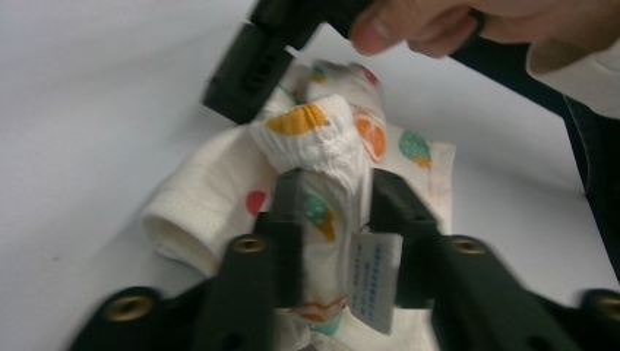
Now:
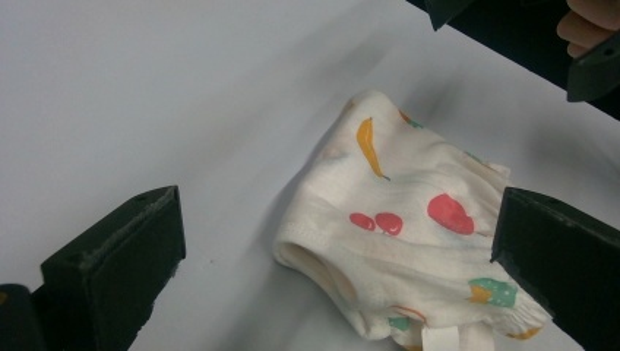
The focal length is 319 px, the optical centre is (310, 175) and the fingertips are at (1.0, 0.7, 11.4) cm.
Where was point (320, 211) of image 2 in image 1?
[207, 181]
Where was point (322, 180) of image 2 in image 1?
[218, 147]
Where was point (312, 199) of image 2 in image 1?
[199, 164]
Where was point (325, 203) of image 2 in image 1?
[216, 173]
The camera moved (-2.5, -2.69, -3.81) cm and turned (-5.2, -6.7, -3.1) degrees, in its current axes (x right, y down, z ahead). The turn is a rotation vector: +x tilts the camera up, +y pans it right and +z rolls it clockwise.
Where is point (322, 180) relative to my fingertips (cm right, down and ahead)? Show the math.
Match in image 1: (218, 147)
Lens distortion: small
Corrected for the turn = (218, 147) rotated by (5.2, 6.7, 3.1) degrees = (259, 115)
Shift in y = 115 - 180 = -65 px
Pixels from centre = 115 - 175 = -60 px
Depth = (focal length * move down - pixels from centre * move ahead) / shift = (319 * (-2.69) - (-60) * (-3.81)) / (-65) = (-858.11 - 228.6) / (-65) = -1086.71 / (-65) = 16.7 cm
Right of the camera = (x - centre x) * depth / focal length = (322 - 310) * 16.7 / 319 = 0.6 cm
Down from the camera = (y - centre y) * depth / focal length = (180 - 175) * 16.7 / 319 = 0.3 cm
From the fingertips = (right, down, depth) - fingertips = (0.6, 0.3, 16.7) - (1.0, 0.7, 11.4) = (-0.4, -0.4, 5.3) cm
Between the fingers? no
